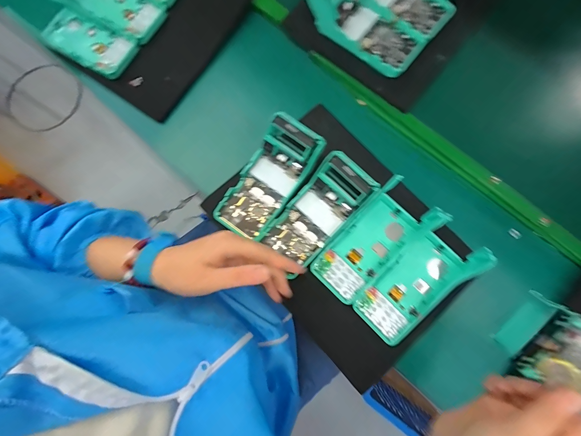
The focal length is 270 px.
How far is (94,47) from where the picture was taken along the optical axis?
17.41 inches

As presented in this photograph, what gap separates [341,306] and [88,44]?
0.603 m

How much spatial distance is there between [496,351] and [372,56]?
0.464 meters

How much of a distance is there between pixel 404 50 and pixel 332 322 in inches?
17.23

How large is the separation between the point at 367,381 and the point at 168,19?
645mm

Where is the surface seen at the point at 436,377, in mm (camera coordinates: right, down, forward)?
(226, 247, 412)

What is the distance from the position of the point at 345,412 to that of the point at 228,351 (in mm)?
322

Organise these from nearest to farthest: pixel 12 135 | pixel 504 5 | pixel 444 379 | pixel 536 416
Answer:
1. pixel 536 416
2. pixel 444 379
3. pixel 504 5
4. pixel 12 135

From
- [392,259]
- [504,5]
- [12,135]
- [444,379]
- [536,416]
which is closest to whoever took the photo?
[536,416]

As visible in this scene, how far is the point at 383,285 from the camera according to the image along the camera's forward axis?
0.362m

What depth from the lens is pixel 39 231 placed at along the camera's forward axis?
0.307 meters

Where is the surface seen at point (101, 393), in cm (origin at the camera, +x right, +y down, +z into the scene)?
(-13.0, 12.1, 18.4)

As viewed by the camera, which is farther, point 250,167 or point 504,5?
point 504,5

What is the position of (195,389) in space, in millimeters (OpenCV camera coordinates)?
(-80, 144, 224)

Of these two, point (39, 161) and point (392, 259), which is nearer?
point (392, 259)

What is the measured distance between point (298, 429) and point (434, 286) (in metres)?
0.357

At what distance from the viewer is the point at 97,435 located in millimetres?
184

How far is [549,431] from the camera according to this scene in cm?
22.0

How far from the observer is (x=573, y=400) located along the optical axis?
22.0 cm

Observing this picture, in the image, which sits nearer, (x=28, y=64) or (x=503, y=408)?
(x=503, y=408)

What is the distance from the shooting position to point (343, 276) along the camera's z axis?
1.208 feet

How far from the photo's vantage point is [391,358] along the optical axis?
14.00 inches

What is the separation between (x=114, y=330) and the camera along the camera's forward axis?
0.224 m
